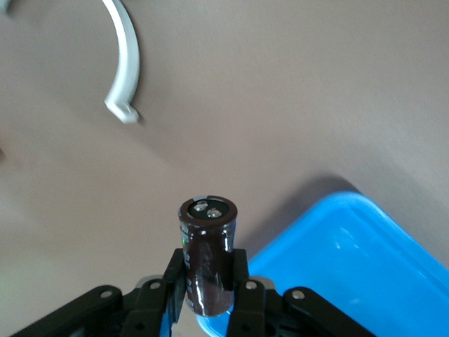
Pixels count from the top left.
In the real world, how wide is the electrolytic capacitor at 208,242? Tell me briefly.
For the electrolytic capacitor at 208,242, the width is 2.6 centimetres.

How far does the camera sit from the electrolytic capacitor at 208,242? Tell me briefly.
The z-distance from the camera to the electrolytic capacitor at 208,242 is 12.9 centimetres.

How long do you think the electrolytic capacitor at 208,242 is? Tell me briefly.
At its longest, the electrolytic capacitor at 208,242 measures roughly 6.5 centimetres.

